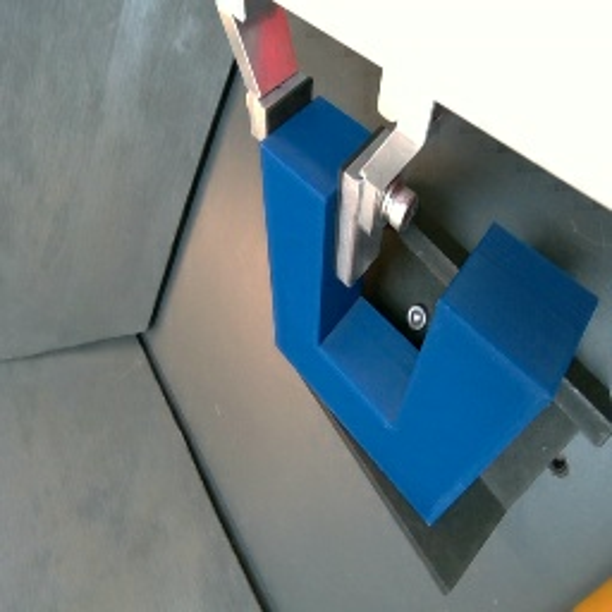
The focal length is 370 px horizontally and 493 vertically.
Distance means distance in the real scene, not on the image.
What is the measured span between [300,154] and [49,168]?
10.86 inches

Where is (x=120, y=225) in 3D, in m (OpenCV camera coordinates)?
(-0.153, -0.051, 0.319)

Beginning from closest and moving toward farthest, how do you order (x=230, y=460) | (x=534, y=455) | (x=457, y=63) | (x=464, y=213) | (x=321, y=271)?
(x=457, y=63) < (x=321, y=271) < (x=534, y=455) < (x=464, y=213) < (x=230, y=460)

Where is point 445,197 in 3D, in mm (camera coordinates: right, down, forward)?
(74, -41, 188)

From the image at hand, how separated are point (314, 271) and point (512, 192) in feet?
0.33

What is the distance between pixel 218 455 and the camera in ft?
1.00

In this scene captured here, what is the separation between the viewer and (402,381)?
16.2cm

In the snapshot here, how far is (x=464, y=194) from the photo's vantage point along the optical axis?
0.599 feet

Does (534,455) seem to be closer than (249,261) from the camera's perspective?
Yes

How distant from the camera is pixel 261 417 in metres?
0.27

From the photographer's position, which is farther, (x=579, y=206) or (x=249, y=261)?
(x=249, y=261)

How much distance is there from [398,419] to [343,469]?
3.89 inches

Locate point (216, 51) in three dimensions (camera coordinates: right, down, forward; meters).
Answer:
(-0.060, -0.138, 0.269)

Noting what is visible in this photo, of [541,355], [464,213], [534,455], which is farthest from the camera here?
[464,213]

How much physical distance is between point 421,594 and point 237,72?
282 millimetres

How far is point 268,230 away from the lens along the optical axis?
0.489 feet

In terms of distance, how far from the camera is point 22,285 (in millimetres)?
343

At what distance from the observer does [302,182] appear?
12.0 centimetres

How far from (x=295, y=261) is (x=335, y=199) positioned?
0.03 m

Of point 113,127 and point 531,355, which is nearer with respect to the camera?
point 531,355

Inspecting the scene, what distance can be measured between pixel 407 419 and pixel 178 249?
0.25m

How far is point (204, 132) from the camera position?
11.38 inches

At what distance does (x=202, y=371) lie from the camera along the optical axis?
0.32 m
